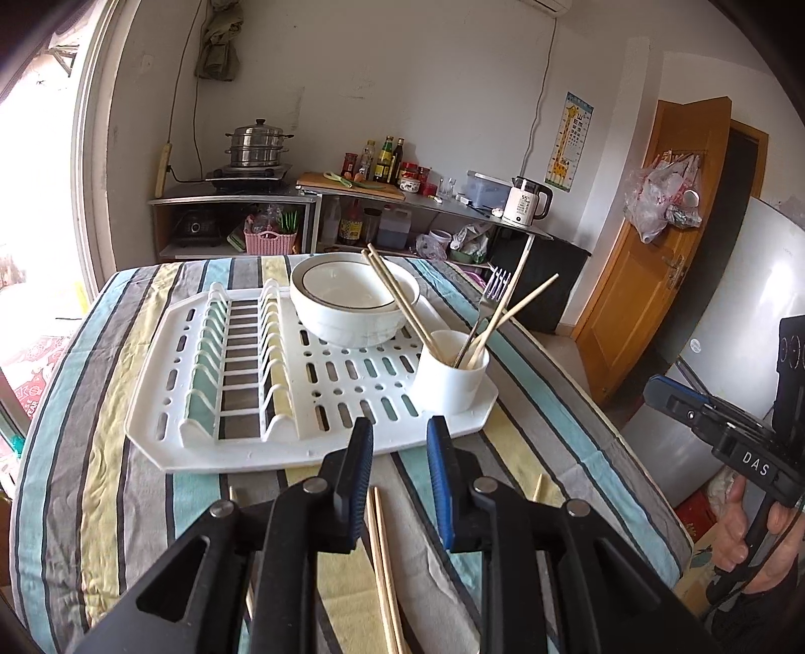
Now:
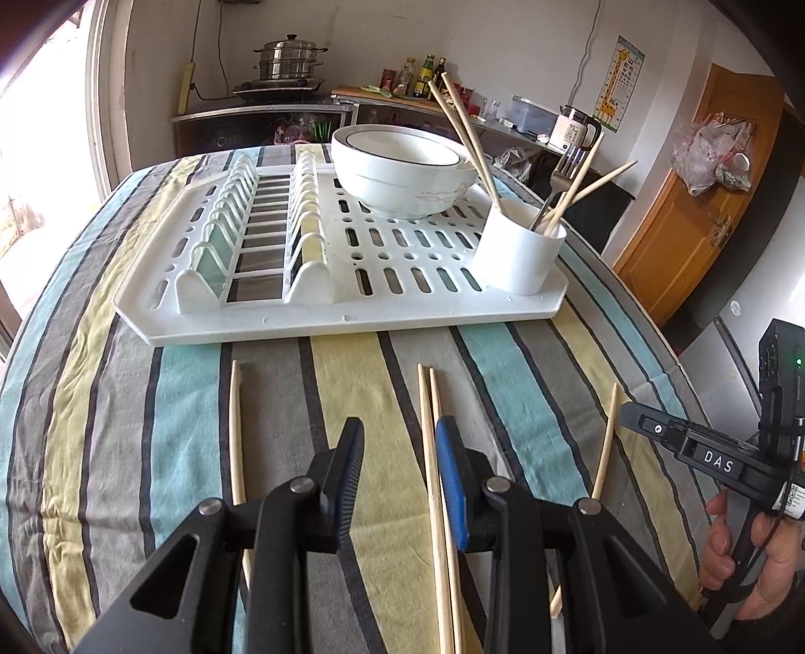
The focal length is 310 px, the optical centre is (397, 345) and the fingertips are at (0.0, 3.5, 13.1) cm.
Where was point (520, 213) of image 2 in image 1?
[450, 343]
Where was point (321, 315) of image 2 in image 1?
[291, 451]
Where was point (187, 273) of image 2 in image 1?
[187, 422]
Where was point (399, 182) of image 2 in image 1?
[347, 327]
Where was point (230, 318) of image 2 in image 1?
[222, 454]
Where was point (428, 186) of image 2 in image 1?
[372, 327]
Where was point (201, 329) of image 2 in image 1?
[202, 462]
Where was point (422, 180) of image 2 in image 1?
[366, 322]
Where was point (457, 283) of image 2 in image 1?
[397, 411]
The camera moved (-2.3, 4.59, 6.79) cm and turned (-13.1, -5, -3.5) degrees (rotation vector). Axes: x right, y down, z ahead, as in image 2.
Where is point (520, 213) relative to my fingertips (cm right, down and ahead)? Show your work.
Same point in image 1: (450, 343)
Lens distortion: too large to triangulate
Estimated depth ≈ 24.1 cm
Right of the camera ≈ 10.9 cm
Down from the camera ≈ -11.8 cm
From the fingertips = (right, down, depth) − fingertips = (10.9, -11.8, 24.1) − (0.0, 3.5, 13.1) = (10.9, -15.3, 11.0) cm
Would closing now pinch that exact spot? no
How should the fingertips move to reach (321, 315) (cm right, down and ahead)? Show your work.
Same point in image 1: (291, 451)
Lens distortion: too large to triangulate
Estimated depth ≈ 19.1 cm
Right of the camera = (x − centre x) × depth / focal length = (321 − 397) × 19.1 / 310 = -4.7 cm
Down from the camera = (y − centre y) × depth / focal length = (315 − 345) × 19.1 / 310 = -1.8 cm
From the fingertips = (right, down, depth) − fingertips = (-4.7, -1.8, 19.1) − (0.0, 3.5, 13.1) = (-4.7, -5.3, 6.0) cm
Would closing now pinch that exact spot? no
